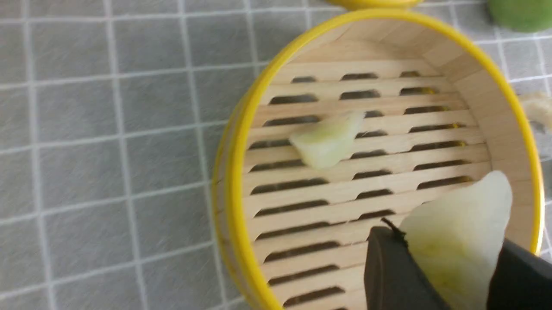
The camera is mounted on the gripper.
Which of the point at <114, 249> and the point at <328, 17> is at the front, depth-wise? the point at <114, 249>
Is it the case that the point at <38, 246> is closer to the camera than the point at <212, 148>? yes
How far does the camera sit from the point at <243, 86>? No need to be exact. 28 centimeters
